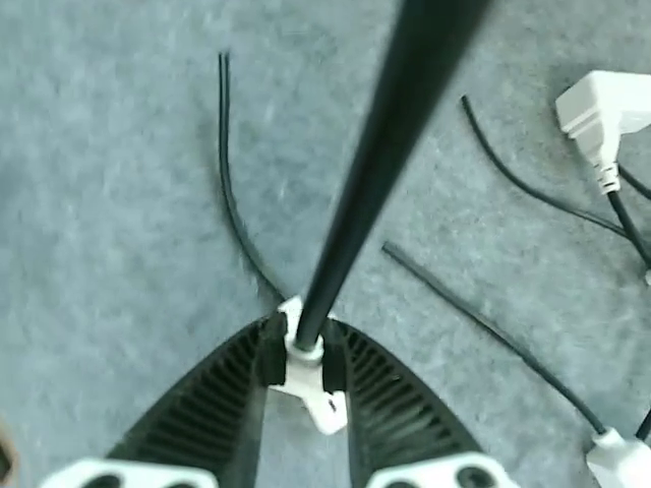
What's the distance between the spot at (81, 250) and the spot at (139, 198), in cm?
Estimated: 3.4 cm.
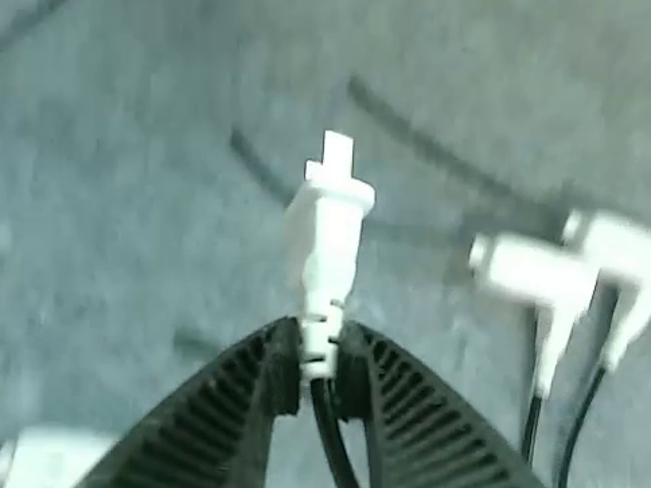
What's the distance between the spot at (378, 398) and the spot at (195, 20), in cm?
Estimated: 25.0 cm.
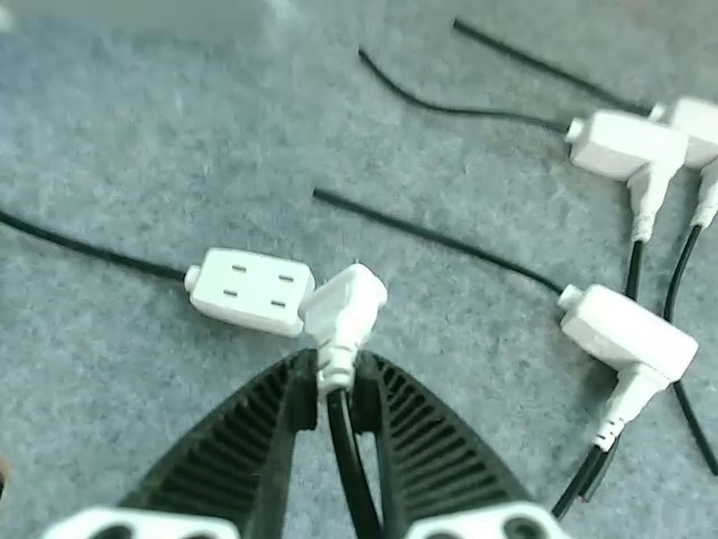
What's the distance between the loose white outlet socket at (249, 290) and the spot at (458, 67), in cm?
Estimated: 17.9 cm.
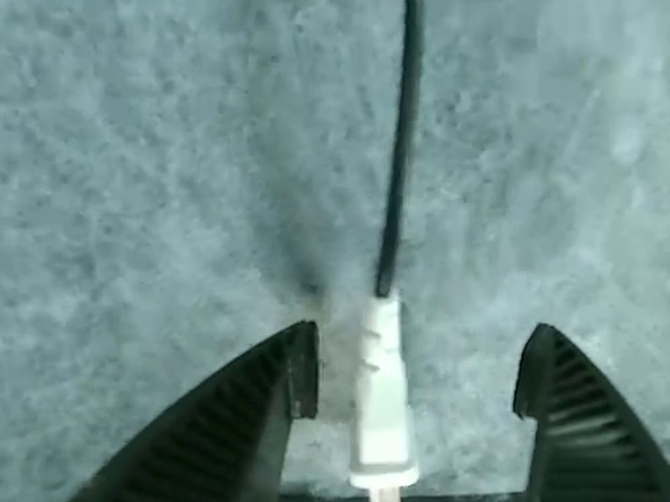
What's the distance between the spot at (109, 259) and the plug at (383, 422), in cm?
Estimated: 6.3 cm.
